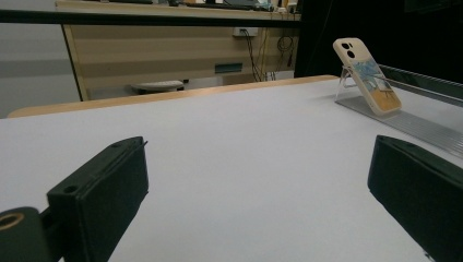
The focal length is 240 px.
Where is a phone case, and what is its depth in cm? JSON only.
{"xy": [367, 74], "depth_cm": 44.2}
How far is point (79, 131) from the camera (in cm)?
32.0
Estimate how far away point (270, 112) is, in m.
0.41
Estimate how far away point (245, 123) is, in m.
0.37
